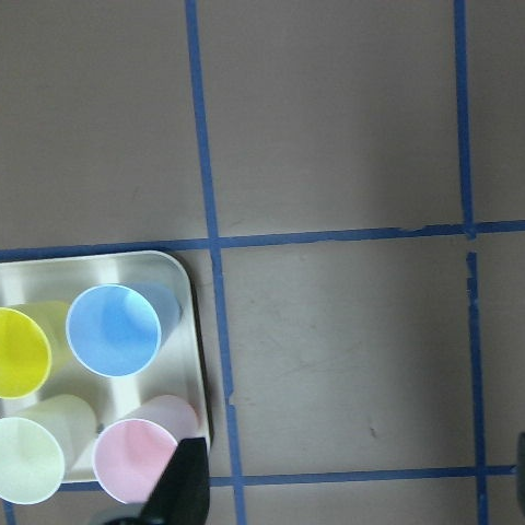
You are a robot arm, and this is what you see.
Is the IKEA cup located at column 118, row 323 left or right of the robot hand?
Left
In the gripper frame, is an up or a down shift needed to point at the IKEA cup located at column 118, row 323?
Down
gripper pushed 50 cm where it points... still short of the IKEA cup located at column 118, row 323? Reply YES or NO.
NO
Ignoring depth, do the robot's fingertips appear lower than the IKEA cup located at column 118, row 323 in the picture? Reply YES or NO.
YES
